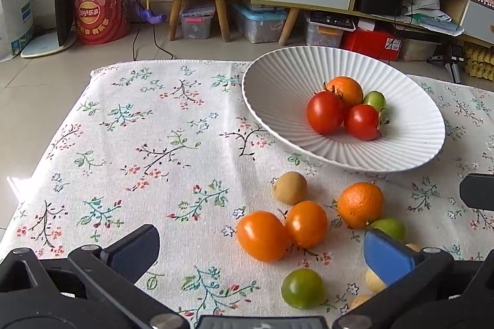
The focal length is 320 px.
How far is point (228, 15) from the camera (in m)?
1.15
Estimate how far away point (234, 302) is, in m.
0.19
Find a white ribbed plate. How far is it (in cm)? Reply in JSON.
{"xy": [279, 83], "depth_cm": 32.8}
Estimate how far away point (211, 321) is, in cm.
6.0
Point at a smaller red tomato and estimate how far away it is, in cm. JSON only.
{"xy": [362, 116], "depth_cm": 28.4}
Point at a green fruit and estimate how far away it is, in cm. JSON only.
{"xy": [303, 291], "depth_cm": 17.8}
